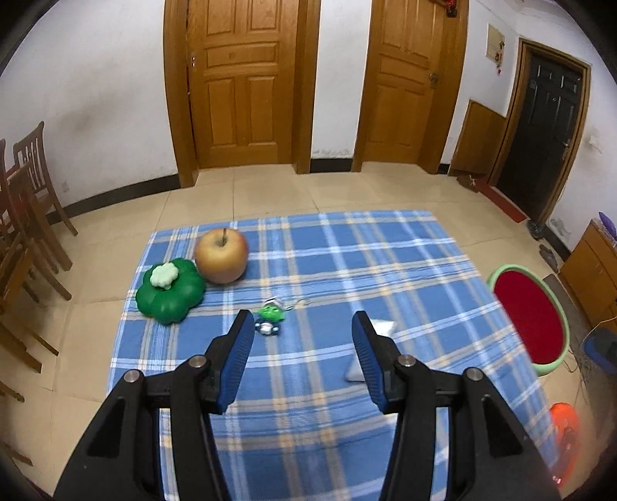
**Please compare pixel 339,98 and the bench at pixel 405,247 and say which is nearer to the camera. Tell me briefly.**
Going with the bench at pixel 405,247.

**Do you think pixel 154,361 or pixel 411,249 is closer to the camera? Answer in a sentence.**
Pixel 154,361 is in front.

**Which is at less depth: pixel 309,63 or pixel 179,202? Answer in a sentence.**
Pixel 309,63 sits closer.

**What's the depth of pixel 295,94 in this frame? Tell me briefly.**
Approximately 4.7 ft.

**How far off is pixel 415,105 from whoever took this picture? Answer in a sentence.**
It's roughly 5.6 ft from the lens.

